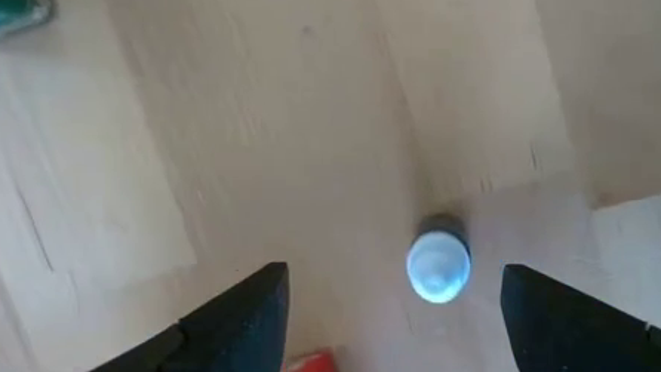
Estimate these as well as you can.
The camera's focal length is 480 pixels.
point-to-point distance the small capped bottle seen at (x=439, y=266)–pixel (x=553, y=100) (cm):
6.7
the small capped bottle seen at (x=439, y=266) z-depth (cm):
13.0
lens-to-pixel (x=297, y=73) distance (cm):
16.9
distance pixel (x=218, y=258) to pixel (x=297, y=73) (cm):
7.6
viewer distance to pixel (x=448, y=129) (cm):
15.9
